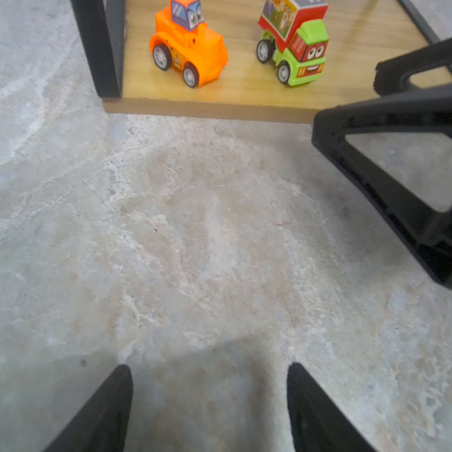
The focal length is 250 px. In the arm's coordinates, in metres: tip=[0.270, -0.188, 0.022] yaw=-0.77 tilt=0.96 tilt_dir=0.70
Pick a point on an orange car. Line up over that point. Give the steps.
Orange car: at (186, 46)
Going straight down, the gripper lands at: (203, 377)
Offset right in the image ≈ -0.014 m
Offset up in the image ≈ 0.159 m
Image right, in the arm's axes = (cos(yaw), sin(yaw)) = (cos(-0.77), sin(-0.77)) = (0.718, -0.696)
Image up, in the arm's axes = (-sin(yaw), cos(yaw)) = (0.696, 0.718)
Move = offset right * image right + offset up * image up = -0.014 * (0.718, -0.696) + 0.159 * (0.696, 0.718) = (0.101, 0.124) m
Goal = tip + move = (0.270, -0.188) + (0.101, 0.124) = (0.371, -0.064) m
Distance to move = sqrt(0.101^2 + 0.124^2) = 0.160 m
Lined up to begin with (within 0.02 m)? 0.160 >= 0.02, so no
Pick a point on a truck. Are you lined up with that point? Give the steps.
Truck: at (294, 38)
Going straight down, the gripper lands at: (203, 377)
Offset right in the image ≈ 0.053 m
Offset up in the image ≈ 0.175 m
Image right, in the arm's axes = (cos(yaw), sin(yaw)) = (cos(-0.77), sin(-0.77)) = (0.718, -0.696)
Image up, in the arm's axes = (-sin(yaw), cos(yaw)) = (0.696, 0.718)
Move = offset right * image right + offset up * image up = 0.053 * (0.718, -0.696) + 0.175 * (0.696, 0.718) = (0.160, 0.089) m
Goal = tip + move = (0.270, -0.188) + (0.160, 0.089) = (0.430, -0.099) m
Distance to move = sqrt(0.160^2 + 0.089^2) = 0.183 m
Lined up (within 0.02 m)? 0.183 >= 0.02, so no
